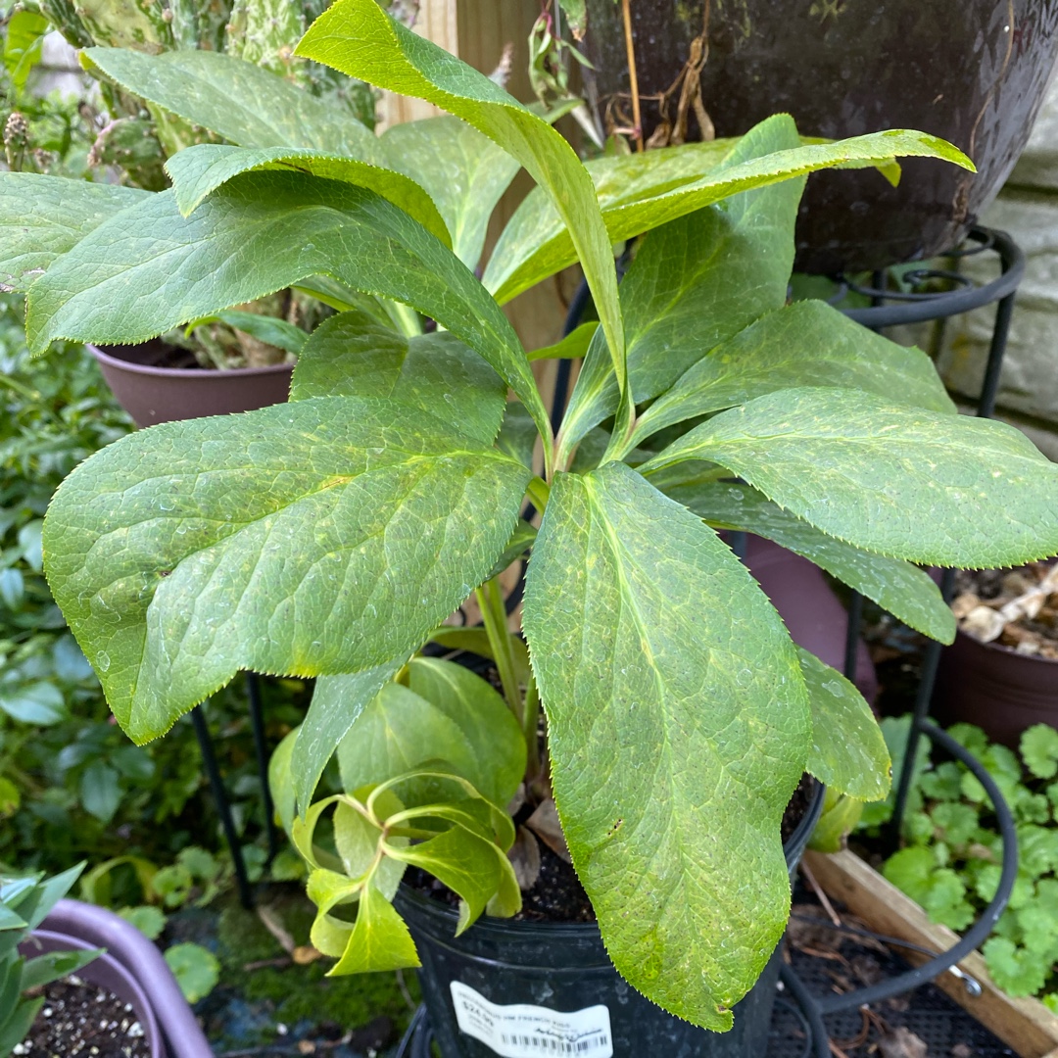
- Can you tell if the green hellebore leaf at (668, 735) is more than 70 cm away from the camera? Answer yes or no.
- No
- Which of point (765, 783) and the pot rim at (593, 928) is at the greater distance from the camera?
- The pot rim at (593, 928)
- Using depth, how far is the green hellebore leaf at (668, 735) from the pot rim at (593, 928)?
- 12.7 cm
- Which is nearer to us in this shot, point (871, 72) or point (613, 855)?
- Point (613, 855)
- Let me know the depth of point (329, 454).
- 41.7 cm
